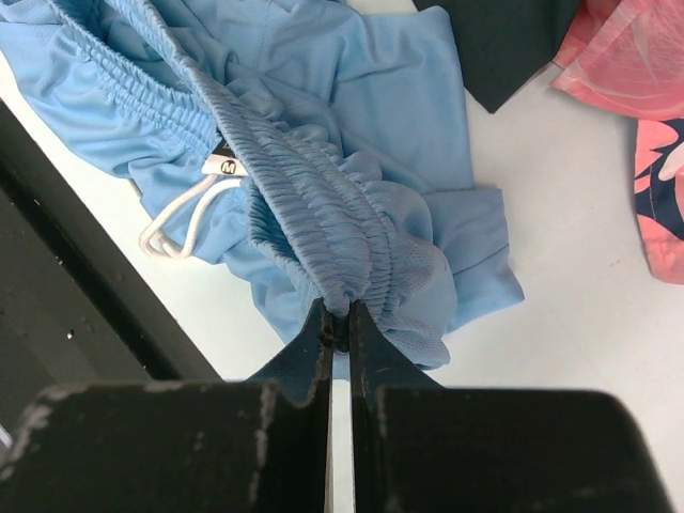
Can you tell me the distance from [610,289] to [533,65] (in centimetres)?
16.9

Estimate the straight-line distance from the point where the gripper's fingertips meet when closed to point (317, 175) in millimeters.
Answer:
60

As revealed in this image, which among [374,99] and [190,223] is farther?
[374,99]

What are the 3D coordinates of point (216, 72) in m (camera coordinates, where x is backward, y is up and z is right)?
(-0.262, 0.118, -0.082)

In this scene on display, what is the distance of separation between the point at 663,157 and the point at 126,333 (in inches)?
16.04

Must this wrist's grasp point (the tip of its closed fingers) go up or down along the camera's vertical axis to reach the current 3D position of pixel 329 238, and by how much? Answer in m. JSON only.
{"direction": "up", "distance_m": 0.024}

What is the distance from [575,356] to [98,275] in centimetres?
37.1

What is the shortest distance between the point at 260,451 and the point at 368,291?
12.7 centimetres

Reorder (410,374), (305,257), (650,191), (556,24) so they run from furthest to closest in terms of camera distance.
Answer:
(650,191) > (556,24) > (305,257) > (410,374)

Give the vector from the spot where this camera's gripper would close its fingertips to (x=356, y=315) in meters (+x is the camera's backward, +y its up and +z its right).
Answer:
(0.028, 0.000, 0.004)

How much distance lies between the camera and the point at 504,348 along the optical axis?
1.026ft

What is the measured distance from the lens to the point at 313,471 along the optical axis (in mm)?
60

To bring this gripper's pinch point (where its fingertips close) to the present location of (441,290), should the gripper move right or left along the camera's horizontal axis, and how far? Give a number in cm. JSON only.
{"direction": "right", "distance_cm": 4.9}

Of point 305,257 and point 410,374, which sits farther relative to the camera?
point 305,257

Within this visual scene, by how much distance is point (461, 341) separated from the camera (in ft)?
1.027

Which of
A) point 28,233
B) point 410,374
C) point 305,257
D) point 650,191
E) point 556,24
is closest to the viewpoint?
point 410,374

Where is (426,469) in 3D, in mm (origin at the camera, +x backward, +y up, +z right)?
(-31, -16, 6)

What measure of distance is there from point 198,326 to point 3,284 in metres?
0.152

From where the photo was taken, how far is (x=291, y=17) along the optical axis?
255mm

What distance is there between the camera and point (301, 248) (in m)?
0.147

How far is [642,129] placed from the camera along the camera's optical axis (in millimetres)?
273

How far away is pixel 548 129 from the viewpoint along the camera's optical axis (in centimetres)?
29.8

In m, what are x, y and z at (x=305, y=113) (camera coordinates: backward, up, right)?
(-0.275, 0.096, -0.027)

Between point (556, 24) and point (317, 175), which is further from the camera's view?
point (556, 24)

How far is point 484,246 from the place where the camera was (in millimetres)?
278

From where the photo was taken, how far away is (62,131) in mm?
286

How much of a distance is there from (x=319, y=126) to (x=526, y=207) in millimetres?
160
